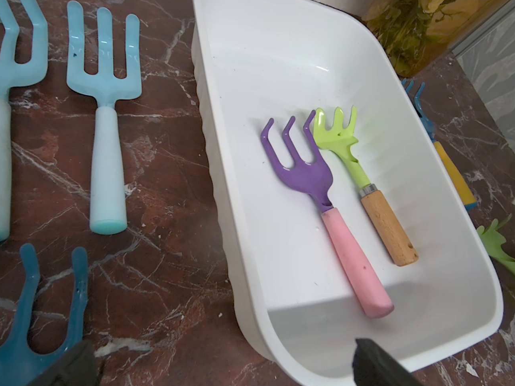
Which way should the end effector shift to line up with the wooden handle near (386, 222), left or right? right
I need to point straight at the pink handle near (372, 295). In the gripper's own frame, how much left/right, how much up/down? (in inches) 5.3 inches to the right; 3.7 inches down
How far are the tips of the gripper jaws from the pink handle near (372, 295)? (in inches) 8.0 inches
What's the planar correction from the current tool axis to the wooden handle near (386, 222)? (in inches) 7.0 inches to the right; 2.5 inches down
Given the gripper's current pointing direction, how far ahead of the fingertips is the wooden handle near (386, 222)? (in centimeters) 18.9 centimeters
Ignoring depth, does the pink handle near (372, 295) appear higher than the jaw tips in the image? yes
